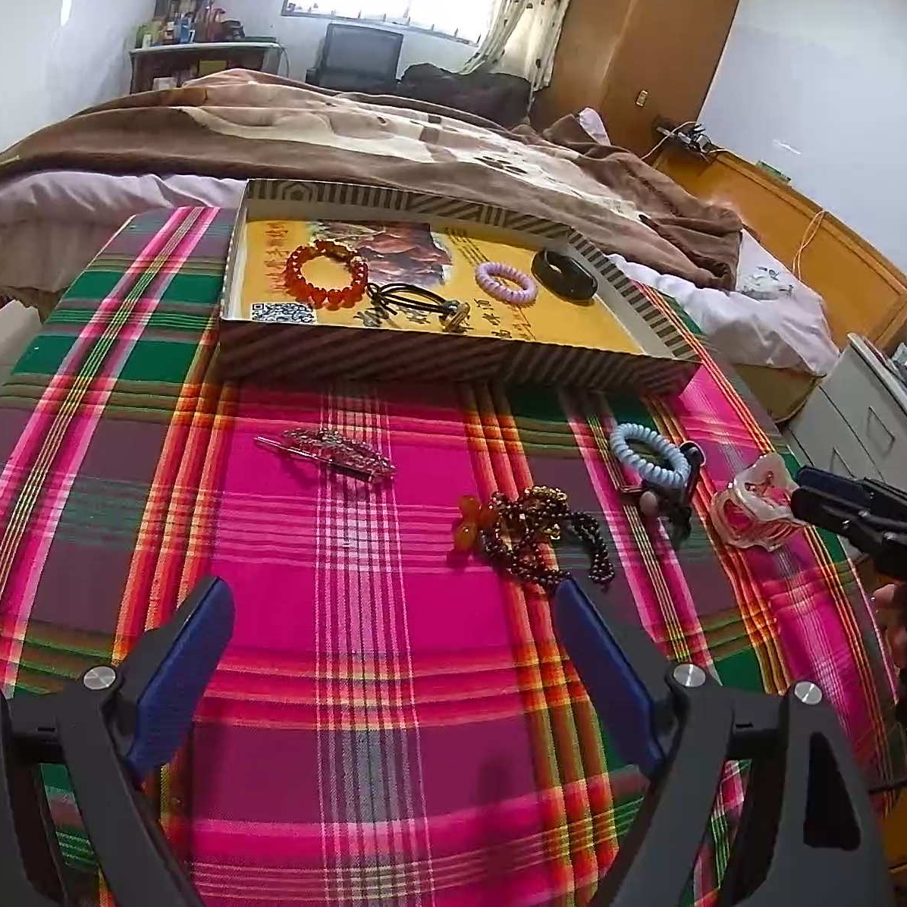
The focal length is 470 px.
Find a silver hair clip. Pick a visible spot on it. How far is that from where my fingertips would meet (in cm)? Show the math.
Where the fingertips would meet: pixel (396, 573), depth ≈ 13.1 cm
Silver hair clip: pixel (327, 453), depth ≈ 20.0 cm
Ahead = object depth - fingertip depth = 20.0 - 13.1 = 6.9 cm
Right of the fingertips ≈ -3.0 cm
Down from the fingertips ≈ -3.4 cm
Total distance = √(ahead² + right² + down²) = √(6.9² + (-3.0)² + (-3.4)²) = 8.3 cm
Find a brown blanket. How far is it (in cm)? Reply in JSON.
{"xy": [327, 134], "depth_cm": 79.1}
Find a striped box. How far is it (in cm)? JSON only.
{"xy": [441, 365], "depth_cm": 24.2}
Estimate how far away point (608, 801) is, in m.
0.12
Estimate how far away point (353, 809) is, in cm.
11.1
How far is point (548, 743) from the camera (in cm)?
13.6
